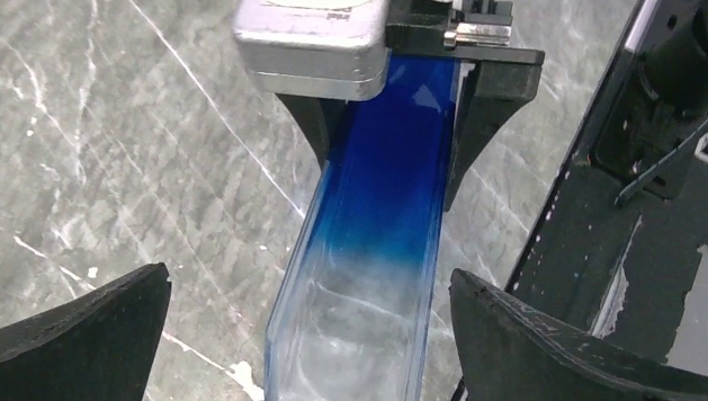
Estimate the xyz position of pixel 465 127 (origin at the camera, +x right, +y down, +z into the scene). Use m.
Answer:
(0.049, -0.032, 0.218)

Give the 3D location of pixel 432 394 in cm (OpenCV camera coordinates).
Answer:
(5.2, 13.0, 32.2)

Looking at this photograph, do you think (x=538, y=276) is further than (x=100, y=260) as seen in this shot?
Yes

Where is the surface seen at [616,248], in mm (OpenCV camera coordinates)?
(193, 36, 366)

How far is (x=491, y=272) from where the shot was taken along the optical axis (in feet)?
1.158

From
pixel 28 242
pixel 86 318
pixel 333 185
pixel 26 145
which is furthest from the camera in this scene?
pixel 26 145

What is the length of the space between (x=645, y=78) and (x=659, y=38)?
0.169 ft

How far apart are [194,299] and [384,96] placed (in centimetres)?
18.6

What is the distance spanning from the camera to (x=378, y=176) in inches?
9.43

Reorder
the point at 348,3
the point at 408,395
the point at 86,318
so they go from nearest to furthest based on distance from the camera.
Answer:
the point at 86,318 < the point at 348,3 < the point at 408,395

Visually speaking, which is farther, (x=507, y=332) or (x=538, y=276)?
(x=538, y=276)

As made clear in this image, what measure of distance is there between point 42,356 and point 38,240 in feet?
0.984

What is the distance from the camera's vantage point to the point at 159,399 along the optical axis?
0.303m

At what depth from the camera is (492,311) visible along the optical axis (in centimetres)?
11.1

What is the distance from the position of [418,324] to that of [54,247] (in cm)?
27.2

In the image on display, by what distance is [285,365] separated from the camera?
177 mm

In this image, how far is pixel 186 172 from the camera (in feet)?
1.165

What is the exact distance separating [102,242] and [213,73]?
0.154 metres

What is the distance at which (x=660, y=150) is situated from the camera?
0.389 m

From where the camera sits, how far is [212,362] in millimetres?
314

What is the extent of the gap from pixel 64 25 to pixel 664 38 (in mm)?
497

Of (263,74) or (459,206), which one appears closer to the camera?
(263,74)

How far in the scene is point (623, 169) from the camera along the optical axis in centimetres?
38.0
